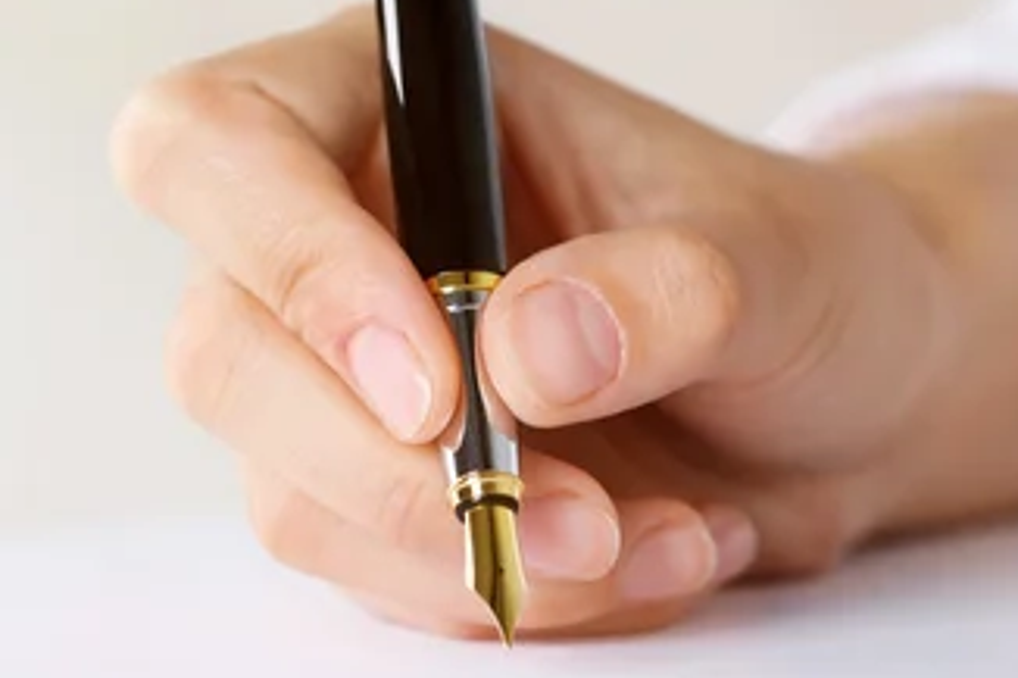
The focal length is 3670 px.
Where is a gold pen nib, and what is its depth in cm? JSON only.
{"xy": [494, 563], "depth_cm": 43.9}
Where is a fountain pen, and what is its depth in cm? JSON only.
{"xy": [444, 129], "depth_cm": 48.3}
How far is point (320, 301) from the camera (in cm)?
47.7
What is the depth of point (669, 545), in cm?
50.5
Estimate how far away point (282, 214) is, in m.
0.49
